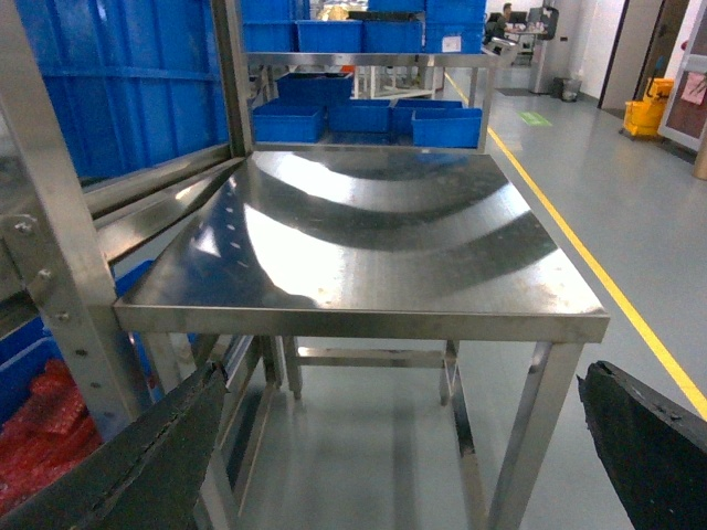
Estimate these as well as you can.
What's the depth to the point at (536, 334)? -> It's roughly 48.4 cm from the lens.
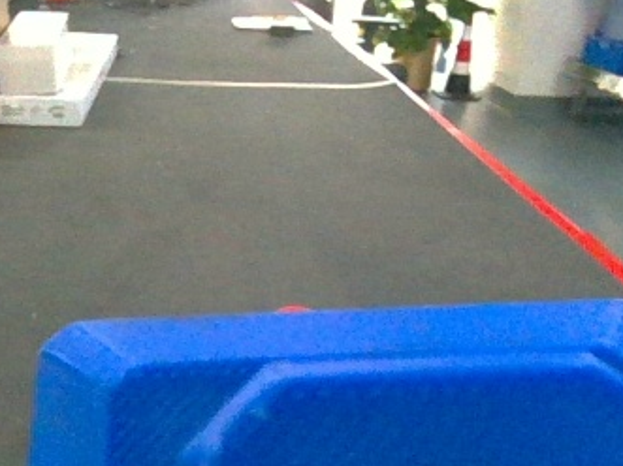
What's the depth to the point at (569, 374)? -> It's roughly 7.7 cm from the lens.
